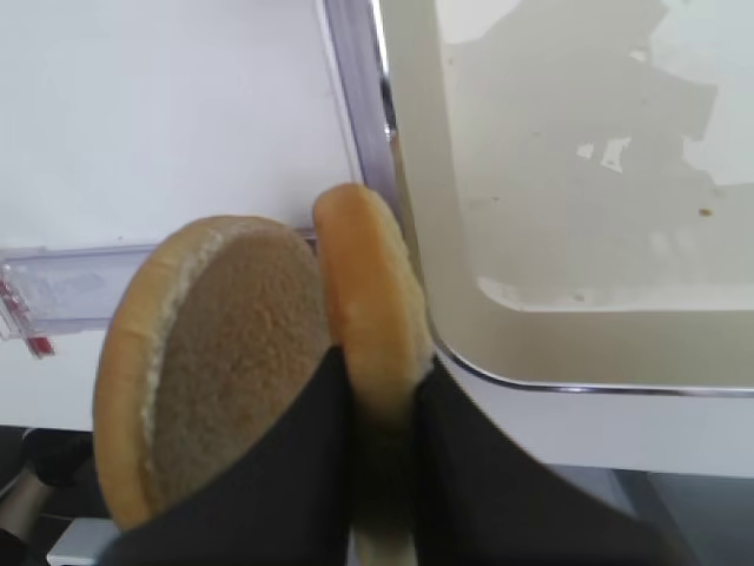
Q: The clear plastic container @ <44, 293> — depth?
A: About 239mm.
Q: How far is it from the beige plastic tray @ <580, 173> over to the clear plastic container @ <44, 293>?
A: I'd say 212mm.
